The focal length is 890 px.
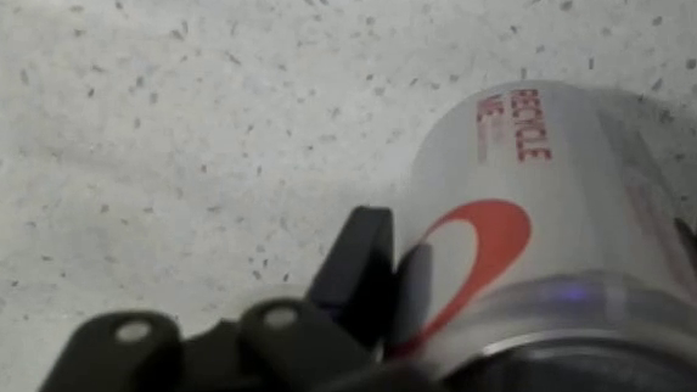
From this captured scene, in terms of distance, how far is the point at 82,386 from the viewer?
0.108 m

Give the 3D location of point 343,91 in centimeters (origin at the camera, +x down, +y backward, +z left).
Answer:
(-2.7, -22.6, 0.1)

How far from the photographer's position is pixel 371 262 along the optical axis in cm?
13.9

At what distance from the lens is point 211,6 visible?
0.723ft

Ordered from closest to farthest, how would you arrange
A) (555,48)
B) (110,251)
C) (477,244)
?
(477,244)
(555,48)
(110,251)

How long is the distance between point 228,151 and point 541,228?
122 millimetres

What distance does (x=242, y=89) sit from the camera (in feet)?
0.751

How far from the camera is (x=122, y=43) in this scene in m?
0.227

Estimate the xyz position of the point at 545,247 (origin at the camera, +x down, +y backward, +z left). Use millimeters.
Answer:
(7, -127, -28)

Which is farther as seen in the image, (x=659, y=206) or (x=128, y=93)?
(x=128, y=93)

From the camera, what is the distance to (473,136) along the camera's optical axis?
0.557 feet

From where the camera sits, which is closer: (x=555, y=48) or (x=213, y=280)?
(x=555, y=48)

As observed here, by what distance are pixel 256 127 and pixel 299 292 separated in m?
0.051

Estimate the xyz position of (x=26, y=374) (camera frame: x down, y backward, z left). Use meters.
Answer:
(0.054, -0.277, 0.098)

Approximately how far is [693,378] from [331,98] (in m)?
0.133

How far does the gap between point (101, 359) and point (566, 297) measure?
0.060m

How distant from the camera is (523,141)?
0.523 feet

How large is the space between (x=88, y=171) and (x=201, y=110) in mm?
37

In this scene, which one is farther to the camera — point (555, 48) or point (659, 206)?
point (555, 48)

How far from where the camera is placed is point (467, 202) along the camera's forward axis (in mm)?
146

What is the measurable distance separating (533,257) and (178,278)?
15.1 centimetres

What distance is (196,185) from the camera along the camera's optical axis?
24.3 cm

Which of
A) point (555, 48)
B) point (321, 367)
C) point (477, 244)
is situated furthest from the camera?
point (555, 48)
